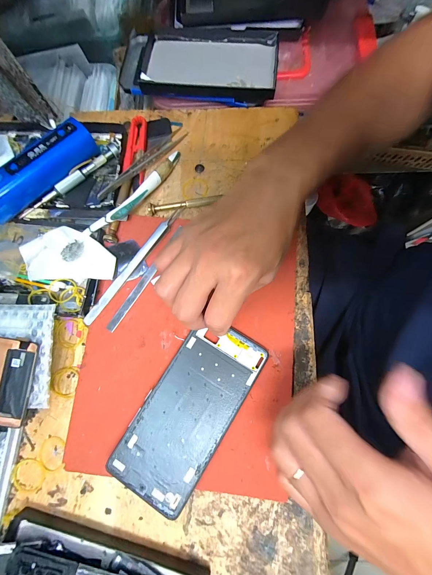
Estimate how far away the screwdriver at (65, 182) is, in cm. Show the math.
Edge pixels: (20, 219), (120, 144)
Real size across the view ≈ 13.2 cm
Size in pixels = √((120 − 20)² + (219 − 144)²) = 125 px
Focal length ≈ 260 px
Depth = focal length × real size ÷ size in pixels = 260 × 13.2 ÷ 125 = 27.5 cm
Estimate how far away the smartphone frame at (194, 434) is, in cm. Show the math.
Edge pixels: (238, 332), (139, 497)
Real size across the view ≈ 17.3 cm
Size in pixels = √((238 − 139)² + (497 − 332)²) = 192 px
Depth = focal length × real size ÷ size in pixels = 260 × 17.3 ÷ 192 = 23.4 cm
